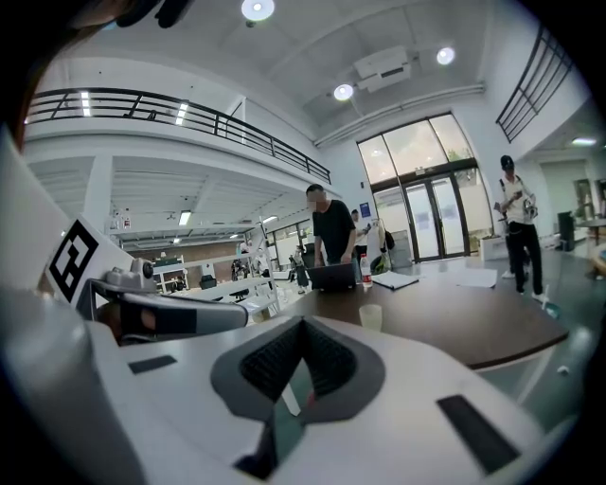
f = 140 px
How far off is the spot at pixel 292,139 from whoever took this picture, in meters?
3.290
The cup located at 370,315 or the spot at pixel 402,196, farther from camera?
spot at pixel 402,196
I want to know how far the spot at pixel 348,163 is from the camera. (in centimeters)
398.9
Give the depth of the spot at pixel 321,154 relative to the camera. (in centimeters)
438.1
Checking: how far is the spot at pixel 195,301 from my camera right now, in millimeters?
95
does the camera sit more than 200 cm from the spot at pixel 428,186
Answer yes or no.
Yes.
